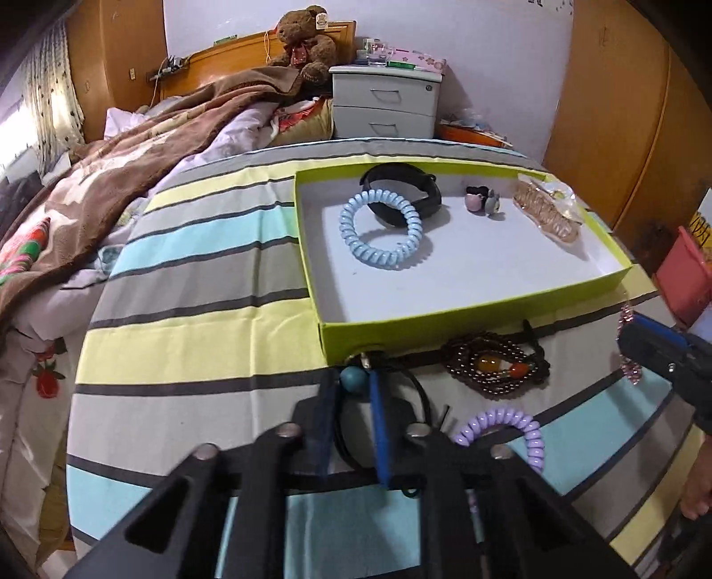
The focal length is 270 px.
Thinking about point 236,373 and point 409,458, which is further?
point 236,373

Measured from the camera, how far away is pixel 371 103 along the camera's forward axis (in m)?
0.800

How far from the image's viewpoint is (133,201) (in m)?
0.350

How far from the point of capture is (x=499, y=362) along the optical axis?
13.0cm

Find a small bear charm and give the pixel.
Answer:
[483, 201]

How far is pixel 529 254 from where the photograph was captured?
0.189m

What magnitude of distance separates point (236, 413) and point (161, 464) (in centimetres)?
5.3

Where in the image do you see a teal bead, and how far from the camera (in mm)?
(354, 380), 119 mm

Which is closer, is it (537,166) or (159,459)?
(159,459)

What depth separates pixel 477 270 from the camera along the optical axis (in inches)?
6.84

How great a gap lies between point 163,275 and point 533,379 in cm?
25.4

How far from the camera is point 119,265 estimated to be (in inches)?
7.13

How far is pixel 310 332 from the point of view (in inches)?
5.69

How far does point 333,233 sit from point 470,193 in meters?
0.140

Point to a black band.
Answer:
(401, 194)

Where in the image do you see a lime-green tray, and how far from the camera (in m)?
(467, 319), 0.123 m

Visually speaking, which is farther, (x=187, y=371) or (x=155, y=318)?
(x=155, y=318)

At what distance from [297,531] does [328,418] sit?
59 millimetres

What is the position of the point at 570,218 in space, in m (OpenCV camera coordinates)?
(0.190, -0.077, 0.172)

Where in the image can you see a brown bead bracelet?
(494, 368)

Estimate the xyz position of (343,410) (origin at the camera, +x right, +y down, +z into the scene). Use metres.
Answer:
(-0.004, 0.048, 0.121)

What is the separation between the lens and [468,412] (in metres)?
0.119

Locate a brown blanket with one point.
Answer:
(111, 187)
